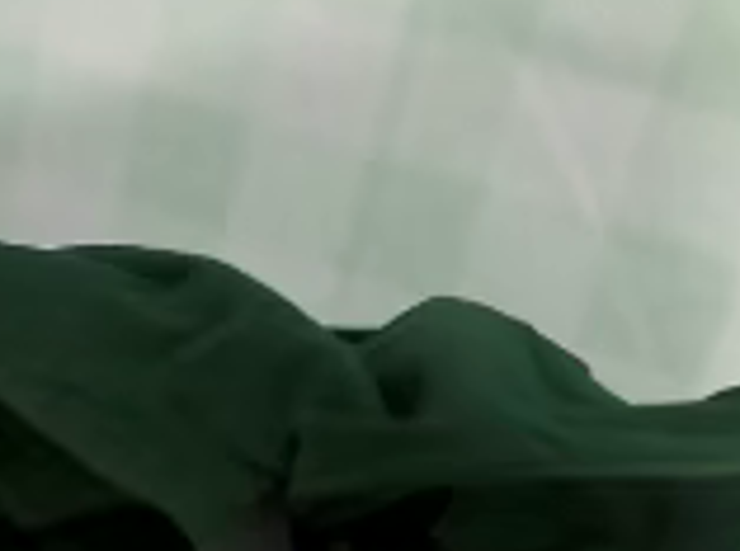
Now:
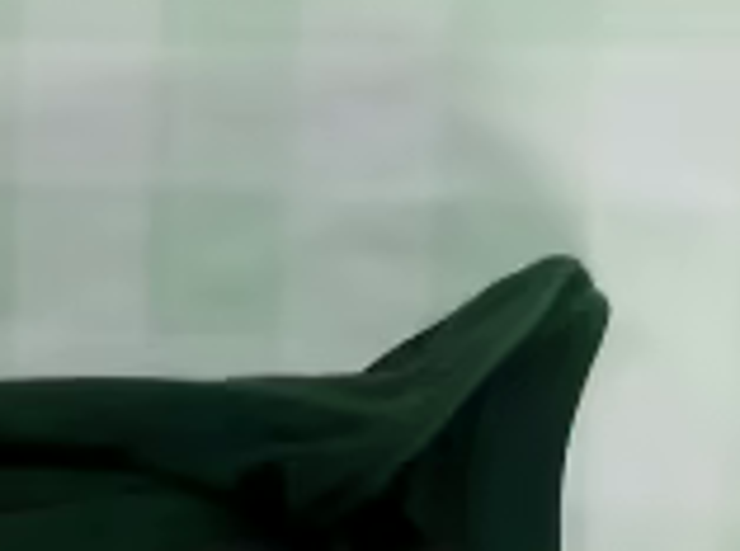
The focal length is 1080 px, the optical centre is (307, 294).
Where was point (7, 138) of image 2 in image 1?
out of view
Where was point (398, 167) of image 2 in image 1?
out of view
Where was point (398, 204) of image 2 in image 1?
out of view
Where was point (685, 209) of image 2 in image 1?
out of view
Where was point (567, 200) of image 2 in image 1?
out of view
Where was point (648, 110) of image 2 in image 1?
out of view
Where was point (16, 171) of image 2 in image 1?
out of view
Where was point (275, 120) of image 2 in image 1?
out of view
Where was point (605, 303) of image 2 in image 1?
out of view
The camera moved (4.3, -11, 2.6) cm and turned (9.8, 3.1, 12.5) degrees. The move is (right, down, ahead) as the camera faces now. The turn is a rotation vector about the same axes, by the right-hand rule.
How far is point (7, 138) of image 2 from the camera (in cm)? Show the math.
In image 1: out of view, so can't triangulate
Depth by eye ≈ 32.2 cm
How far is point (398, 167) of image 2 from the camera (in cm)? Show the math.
In image 1: out of view, so can't triangulate
Depth by eye ≈ 30.2 cm
